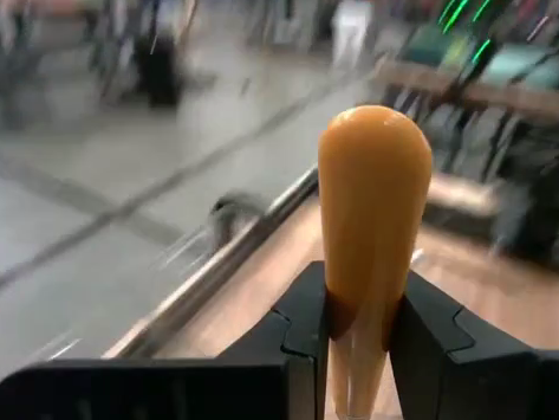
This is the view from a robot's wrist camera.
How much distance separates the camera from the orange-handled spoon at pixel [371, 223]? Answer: 0.2 feet
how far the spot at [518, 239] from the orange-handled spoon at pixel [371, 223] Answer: 1.9 feet
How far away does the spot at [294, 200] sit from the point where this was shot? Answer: 2.1 feet
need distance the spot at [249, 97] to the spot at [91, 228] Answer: 7.3 feet
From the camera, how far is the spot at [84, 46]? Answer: 11.1 feet
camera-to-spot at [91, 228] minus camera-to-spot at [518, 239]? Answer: 4.9 feet
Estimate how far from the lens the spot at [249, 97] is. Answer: 12.5 feet
